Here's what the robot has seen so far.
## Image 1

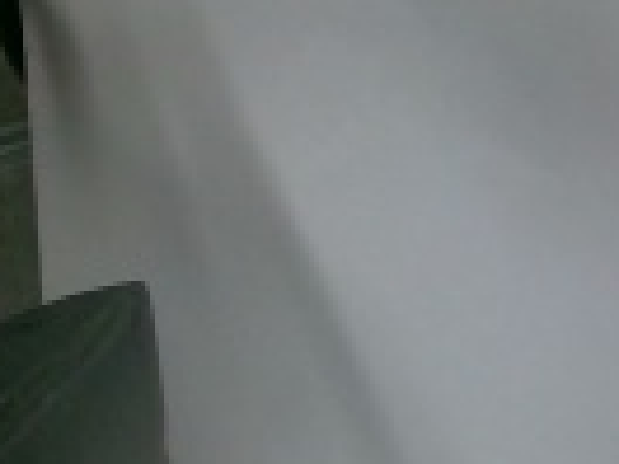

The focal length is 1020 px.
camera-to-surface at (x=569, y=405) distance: 22.7 cm
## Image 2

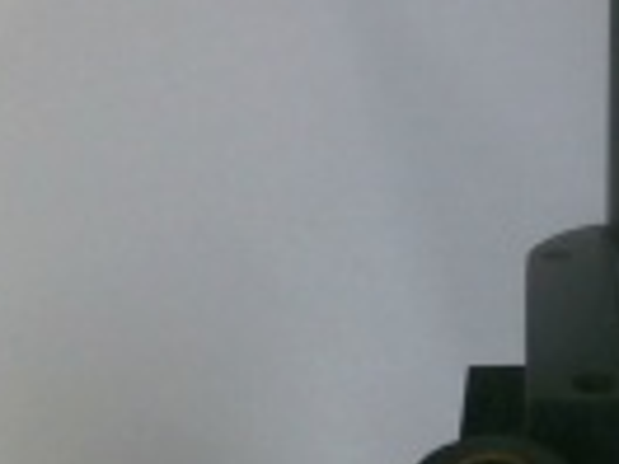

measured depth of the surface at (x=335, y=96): 19.7 cm
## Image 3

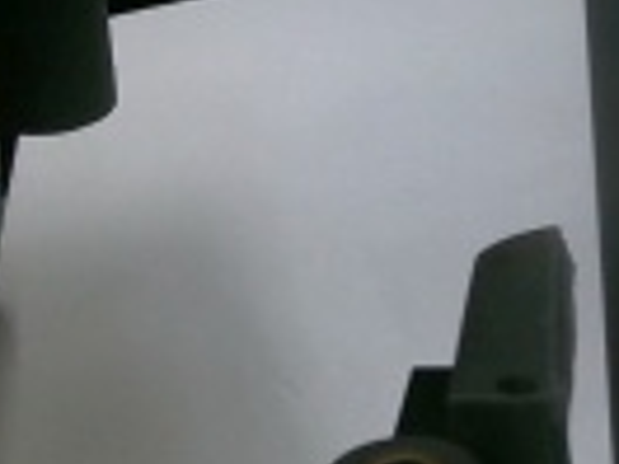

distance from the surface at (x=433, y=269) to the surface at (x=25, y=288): 12.6 cm
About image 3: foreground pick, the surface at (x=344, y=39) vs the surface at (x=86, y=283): The surface at (x=86, y=283)
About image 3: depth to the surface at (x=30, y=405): 28.5 cm
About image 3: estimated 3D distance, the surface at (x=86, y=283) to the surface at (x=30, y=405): 4.9 cm
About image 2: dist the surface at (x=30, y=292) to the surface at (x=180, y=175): 3.2 cm
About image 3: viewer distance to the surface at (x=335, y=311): 28.2 cm
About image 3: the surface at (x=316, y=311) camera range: 28.5 cm
